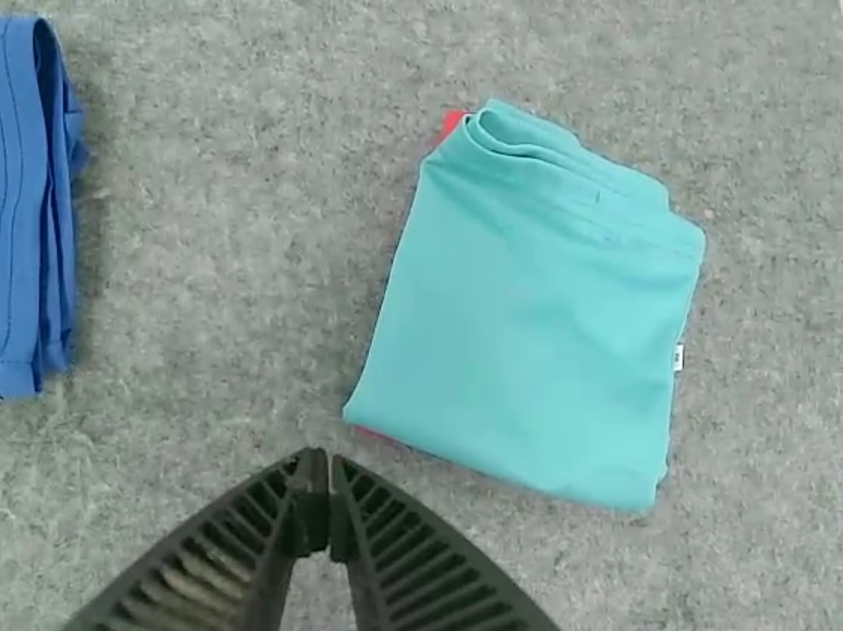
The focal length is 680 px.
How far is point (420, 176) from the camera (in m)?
0.31
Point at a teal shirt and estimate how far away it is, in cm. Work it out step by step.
Position in the image: (545, 273)
Opposite edges: (494, 474), (595, 154)
Size in pixels = √((595 - 494)² + (474 - 154)²) = 336 px
Real size ≈ 15.5 cm
Depth = focal length × real size / size in pixels = 680 × 15.5 / 336 = 31.4 cm
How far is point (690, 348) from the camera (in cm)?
37.5
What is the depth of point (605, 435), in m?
0.30
